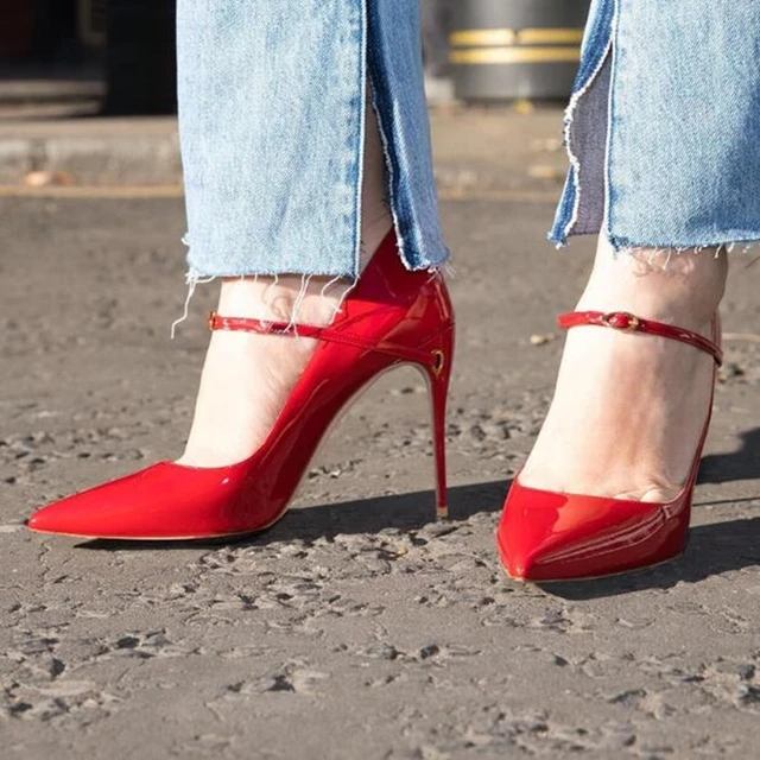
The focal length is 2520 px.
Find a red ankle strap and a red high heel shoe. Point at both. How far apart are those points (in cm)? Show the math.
Red ankle strap: pixel (329, 337), depth ≈ 136.4 cm
Red high heel shoe: pixel (298, 429), depth ≈ 136.4 cm
Difference across the image ≈ 5.2 cm
Depth difference = 136.4 − 136.4 = 0.0 cm
Total distance = √(difference across the image² + depth difference²) = √(5.2² + 0.0²) = 5.2 cm
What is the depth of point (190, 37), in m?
1.360
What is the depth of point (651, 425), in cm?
130.2
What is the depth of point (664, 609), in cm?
123.0
